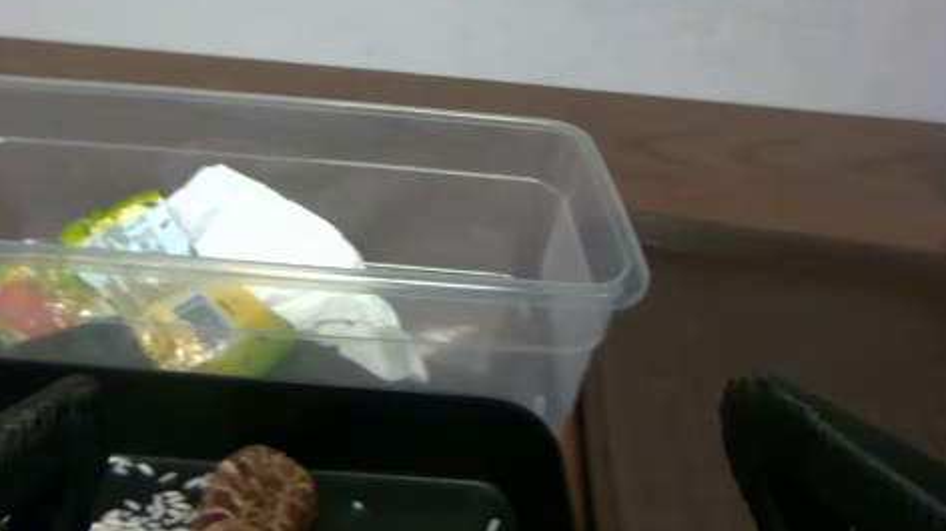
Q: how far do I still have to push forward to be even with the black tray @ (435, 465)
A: 4.5 inches
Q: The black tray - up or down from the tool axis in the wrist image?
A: down
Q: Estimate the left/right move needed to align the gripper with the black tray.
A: right 0.3 inches
